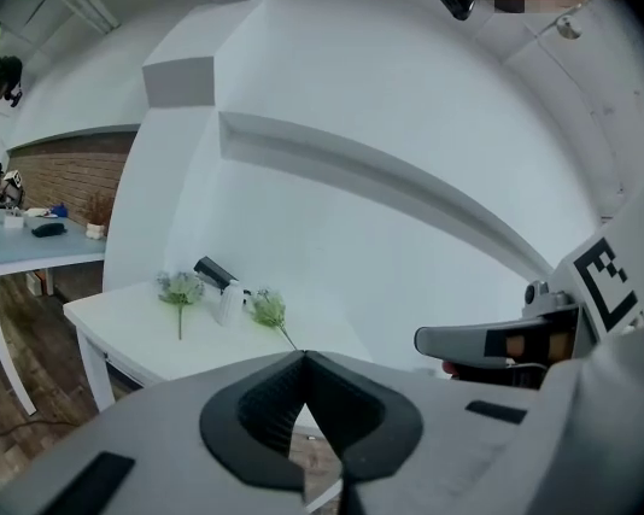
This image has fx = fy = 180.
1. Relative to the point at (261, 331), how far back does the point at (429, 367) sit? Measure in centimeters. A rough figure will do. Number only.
44
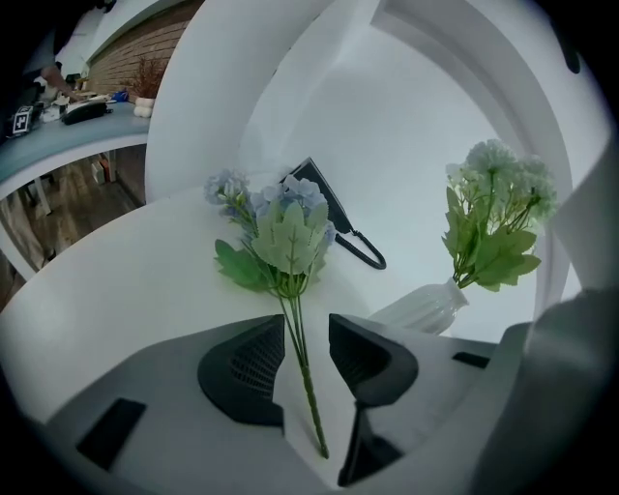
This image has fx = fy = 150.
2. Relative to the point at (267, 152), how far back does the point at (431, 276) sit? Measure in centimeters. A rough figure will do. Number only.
14
